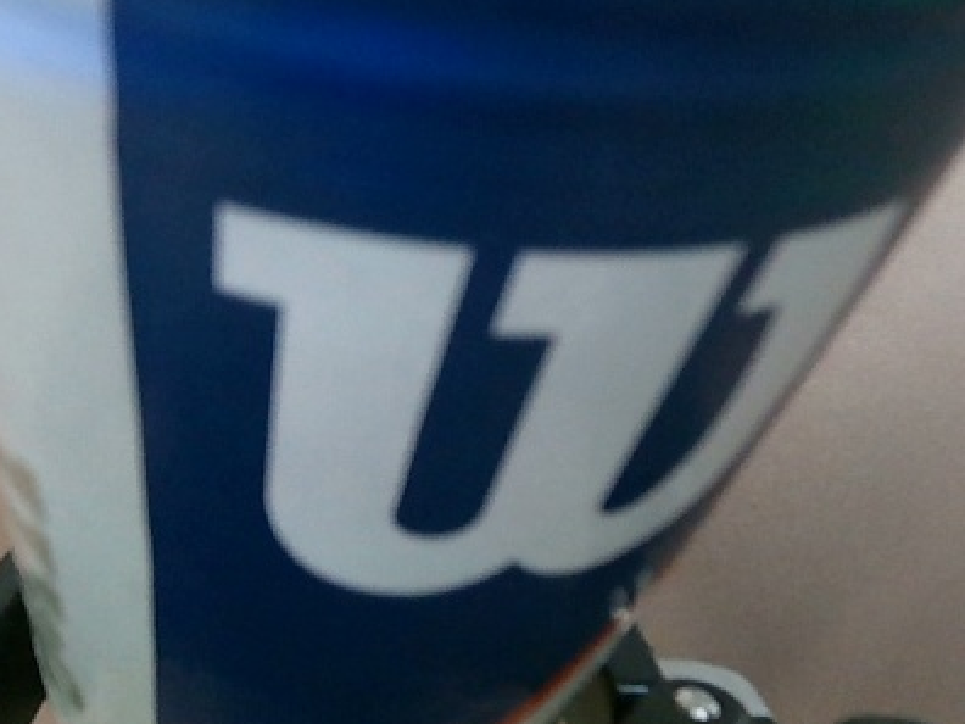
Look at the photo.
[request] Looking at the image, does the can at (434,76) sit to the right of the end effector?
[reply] yes
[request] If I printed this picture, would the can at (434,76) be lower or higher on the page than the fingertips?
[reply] higher
